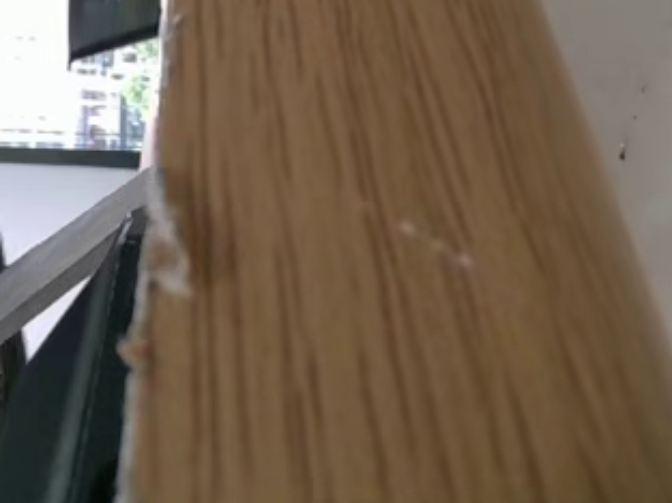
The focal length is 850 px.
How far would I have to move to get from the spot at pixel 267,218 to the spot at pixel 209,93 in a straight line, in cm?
1.2 cm
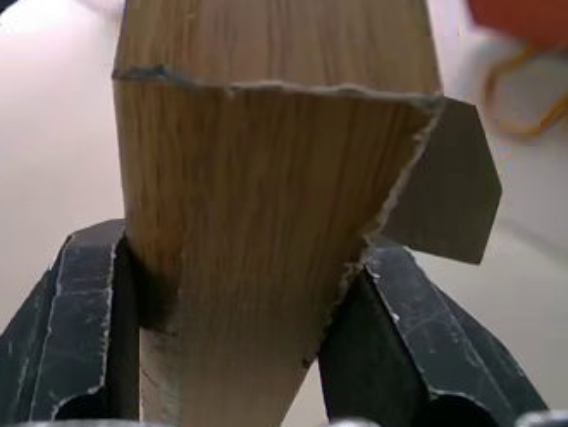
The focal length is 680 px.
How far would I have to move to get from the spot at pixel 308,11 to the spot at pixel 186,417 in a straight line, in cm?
7.7 cm
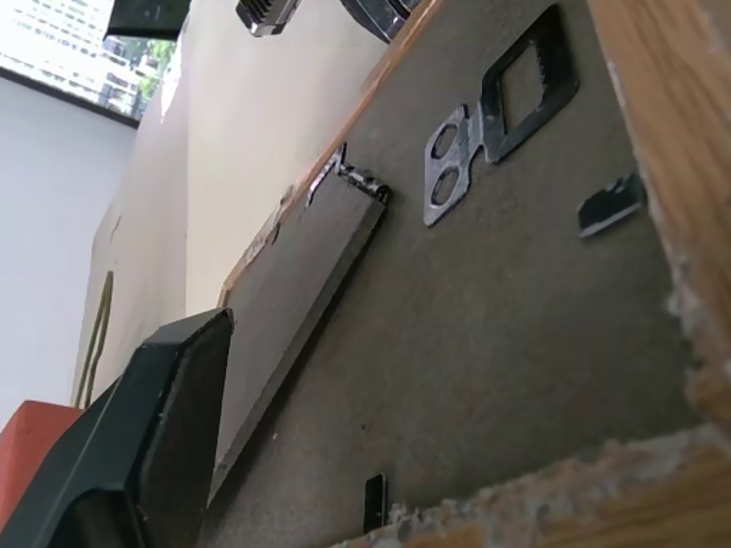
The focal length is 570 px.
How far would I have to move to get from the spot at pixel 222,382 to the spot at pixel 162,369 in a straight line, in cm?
1.9 cm
